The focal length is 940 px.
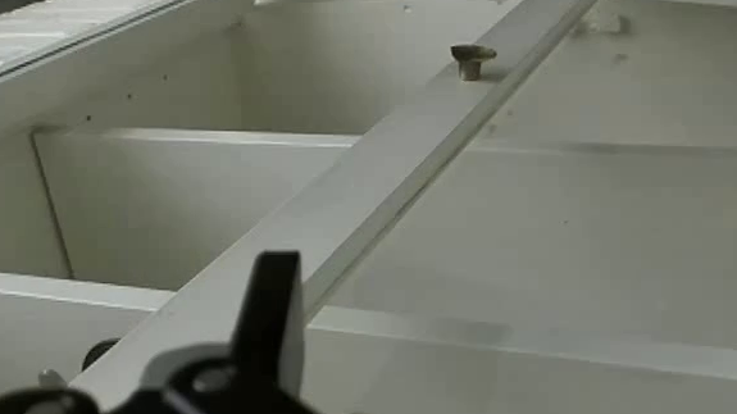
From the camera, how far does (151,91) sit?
4.007 feet

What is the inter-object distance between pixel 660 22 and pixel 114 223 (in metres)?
0.689

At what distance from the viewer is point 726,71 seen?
1120 millimetres

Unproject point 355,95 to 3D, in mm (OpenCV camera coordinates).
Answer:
(-18, -163, 1365)

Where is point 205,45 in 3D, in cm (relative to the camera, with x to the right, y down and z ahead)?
(-23.1, -23.0, 132.8)

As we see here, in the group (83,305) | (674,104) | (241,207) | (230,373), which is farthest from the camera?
(674,104)

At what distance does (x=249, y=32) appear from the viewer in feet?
4.580

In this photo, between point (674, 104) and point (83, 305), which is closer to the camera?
point (83, 305)

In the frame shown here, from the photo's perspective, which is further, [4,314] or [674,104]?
[674,104]

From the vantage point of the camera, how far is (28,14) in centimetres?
139.4

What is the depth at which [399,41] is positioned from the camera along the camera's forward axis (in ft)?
4.254

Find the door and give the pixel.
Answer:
(682, 233)

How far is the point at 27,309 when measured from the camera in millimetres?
692

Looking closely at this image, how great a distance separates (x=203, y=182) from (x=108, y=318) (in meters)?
0.329

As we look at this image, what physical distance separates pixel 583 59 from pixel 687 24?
13.3cm

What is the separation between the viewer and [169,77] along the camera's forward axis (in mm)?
1255

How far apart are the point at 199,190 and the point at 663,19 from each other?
0.596 meters

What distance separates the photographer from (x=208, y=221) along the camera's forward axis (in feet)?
3.241
